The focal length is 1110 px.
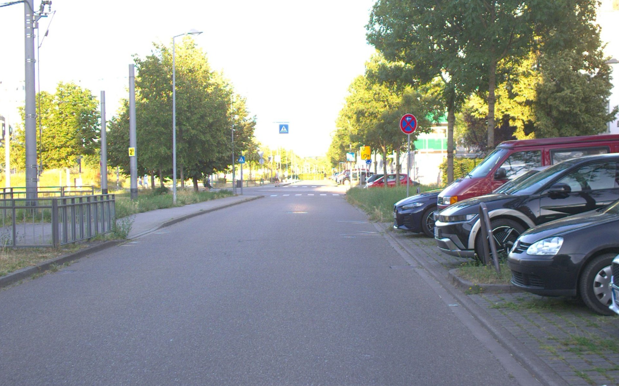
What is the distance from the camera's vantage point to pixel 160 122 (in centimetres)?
6102

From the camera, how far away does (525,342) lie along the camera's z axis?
380 inches

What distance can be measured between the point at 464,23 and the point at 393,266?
11379 mm

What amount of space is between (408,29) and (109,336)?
955 inches

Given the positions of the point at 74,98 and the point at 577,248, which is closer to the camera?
the point at 577,248

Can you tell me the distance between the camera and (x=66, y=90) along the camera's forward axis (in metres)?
79.9

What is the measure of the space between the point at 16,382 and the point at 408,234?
56.4 feet

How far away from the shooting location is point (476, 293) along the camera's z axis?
42.9 ft

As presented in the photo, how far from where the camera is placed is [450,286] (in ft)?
47.6

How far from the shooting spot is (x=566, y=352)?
29.5ft

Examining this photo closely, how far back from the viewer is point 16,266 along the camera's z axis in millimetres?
16909

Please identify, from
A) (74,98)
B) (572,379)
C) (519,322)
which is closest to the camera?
(572,379)

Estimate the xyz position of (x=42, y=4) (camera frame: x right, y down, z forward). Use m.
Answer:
(-7.63, -5.38, 31.71)

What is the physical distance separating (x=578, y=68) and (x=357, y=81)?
57.5 ft

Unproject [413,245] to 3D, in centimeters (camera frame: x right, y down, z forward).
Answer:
(203, 103, 2168)

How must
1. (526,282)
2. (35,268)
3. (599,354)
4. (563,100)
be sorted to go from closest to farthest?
1. (599,354)
2. (526,282)
3. (35,268)
4. (563,100)

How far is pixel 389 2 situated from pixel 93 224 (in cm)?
1522

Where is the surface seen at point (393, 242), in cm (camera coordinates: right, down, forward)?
(174, 102, 2304)

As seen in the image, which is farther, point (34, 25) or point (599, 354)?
point (34, 25)

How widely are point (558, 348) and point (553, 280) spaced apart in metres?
1.90

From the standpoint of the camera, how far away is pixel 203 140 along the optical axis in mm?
61700

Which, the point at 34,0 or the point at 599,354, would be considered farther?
the point at 34,0

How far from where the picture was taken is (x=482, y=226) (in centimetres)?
1556
